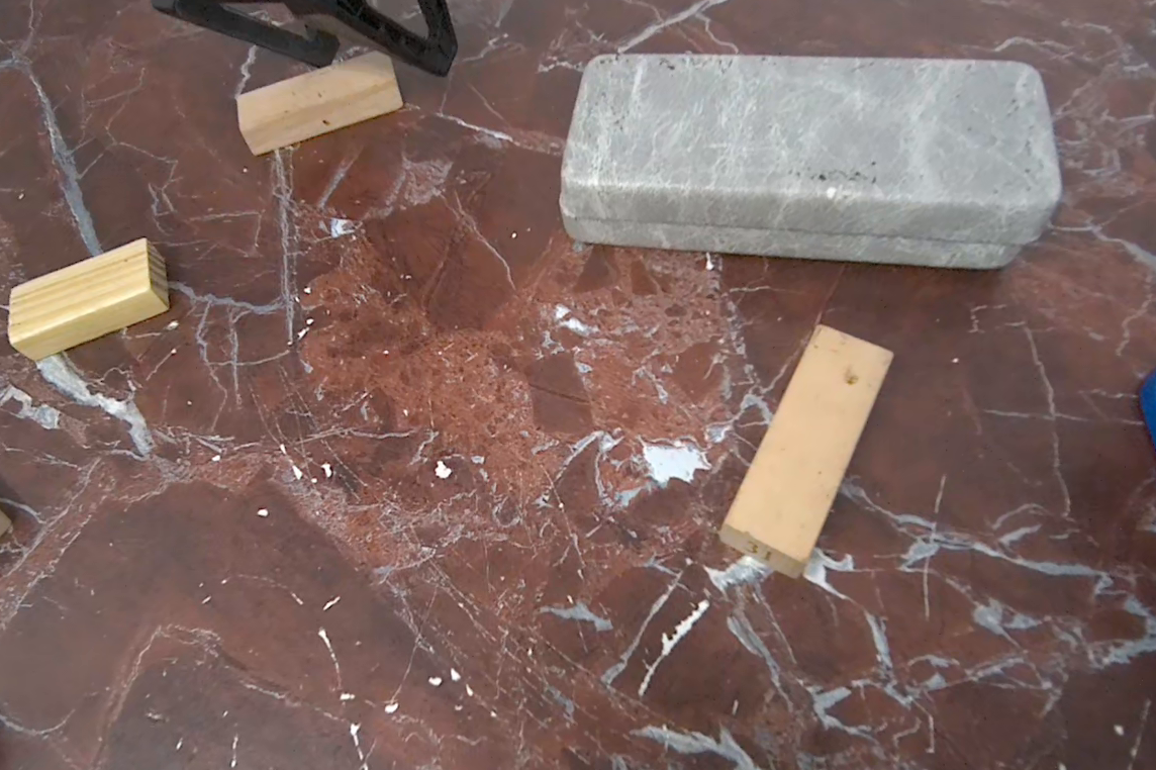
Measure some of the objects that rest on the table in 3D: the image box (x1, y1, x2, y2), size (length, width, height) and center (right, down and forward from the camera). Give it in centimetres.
- gray marble box: [561, 55, 1061, 268]; [15.7, 6.5, 3.5]; [7.7, -7.3, 26.6] cm

